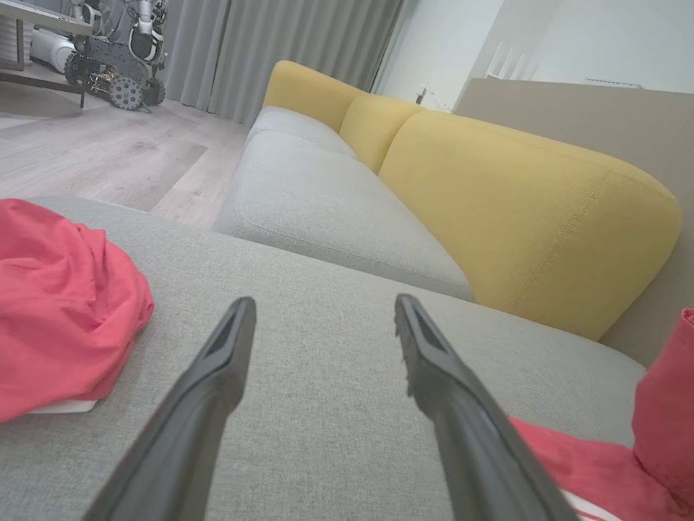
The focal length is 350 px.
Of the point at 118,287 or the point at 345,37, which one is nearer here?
the point at 118,287

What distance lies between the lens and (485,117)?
1625 mm

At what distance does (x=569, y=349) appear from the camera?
1.850ft

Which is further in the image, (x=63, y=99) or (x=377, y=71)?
(x=377, y=71)

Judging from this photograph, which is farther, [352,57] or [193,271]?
[352,57]

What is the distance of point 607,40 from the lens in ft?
4.758

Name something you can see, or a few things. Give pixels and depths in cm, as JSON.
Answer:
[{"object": "yellow backrest", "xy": [510, 210], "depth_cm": 83.9}]

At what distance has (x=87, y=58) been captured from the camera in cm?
223.8

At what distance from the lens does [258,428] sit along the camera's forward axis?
0.228 m

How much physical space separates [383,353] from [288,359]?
0.337ft

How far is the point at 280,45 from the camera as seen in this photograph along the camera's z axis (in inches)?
127.13

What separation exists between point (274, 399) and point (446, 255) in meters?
0.693

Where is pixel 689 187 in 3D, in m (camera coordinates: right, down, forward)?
(0.758, -0.161, 0.808)

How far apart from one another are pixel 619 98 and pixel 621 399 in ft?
3.090

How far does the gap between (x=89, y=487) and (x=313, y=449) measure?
0.425ft

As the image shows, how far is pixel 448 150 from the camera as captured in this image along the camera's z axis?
1184 mm

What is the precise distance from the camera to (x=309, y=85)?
8.649ft

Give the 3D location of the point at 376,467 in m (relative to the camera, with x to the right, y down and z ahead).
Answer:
(0.020, 0.143, 0.238)
